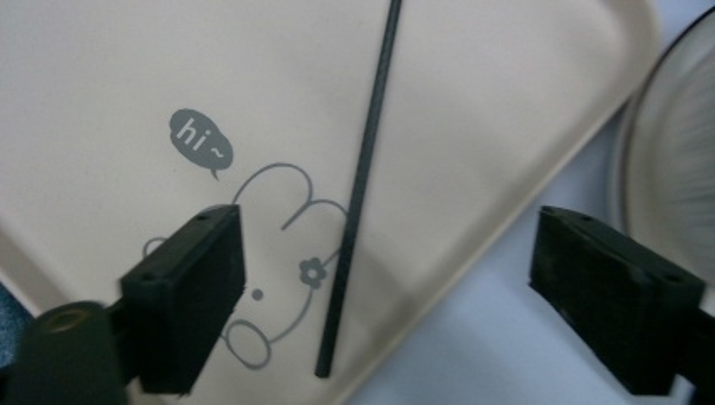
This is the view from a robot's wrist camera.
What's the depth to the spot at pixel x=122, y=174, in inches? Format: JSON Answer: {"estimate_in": 5.9}
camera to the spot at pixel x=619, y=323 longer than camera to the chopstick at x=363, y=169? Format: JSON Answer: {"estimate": false}
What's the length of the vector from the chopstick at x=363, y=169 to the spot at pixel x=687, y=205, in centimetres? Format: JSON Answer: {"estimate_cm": 10.8}
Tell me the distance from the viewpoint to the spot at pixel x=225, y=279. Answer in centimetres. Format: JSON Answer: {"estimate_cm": 8.5}
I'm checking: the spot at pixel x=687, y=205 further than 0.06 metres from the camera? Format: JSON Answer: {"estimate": true}
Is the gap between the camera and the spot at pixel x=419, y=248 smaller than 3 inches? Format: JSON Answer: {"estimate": false}
